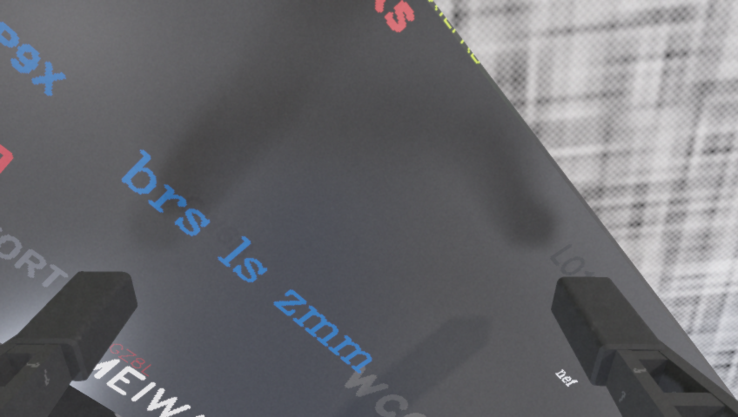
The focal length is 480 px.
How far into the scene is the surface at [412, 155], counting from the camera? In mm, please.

85 millimeters

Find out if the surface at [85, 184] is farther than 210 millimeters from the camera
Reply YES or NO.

NO

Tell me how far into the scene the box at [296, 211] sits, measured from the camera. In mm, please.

90 millimeters

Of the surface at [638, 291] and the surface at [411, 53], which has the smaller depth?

the surface at [411, 53]

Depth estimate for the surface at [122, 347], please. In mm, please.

104 millimeters

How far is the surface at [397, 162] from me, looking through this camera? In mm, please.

86 millimeters

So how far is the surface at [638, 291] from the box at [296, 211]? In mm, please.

72 millimeters

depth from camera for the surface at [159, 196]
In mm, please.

88 millimeters

